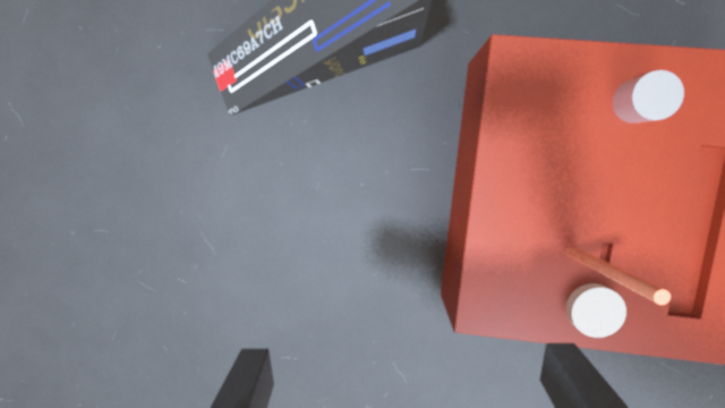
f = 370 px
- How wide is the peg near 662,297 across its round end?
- 0.6 cm
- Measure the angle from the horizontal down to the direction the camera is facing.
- 82 deg
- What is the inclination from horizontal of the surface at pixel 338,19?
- 31 deg
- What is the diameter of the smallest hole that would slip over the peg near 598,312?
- 2.8 cm
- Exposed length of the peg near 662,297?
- 6.9 cm
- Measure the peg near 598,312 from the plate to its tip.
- 0.7 cm
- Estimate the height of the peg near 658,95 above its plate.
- 1.6 cm
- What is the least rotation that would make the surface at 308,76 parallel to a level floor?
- 90 deg
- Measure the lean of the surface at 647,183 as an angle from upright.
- 90 deg
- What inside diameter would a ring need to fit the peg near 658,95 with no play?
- 2.3 cm
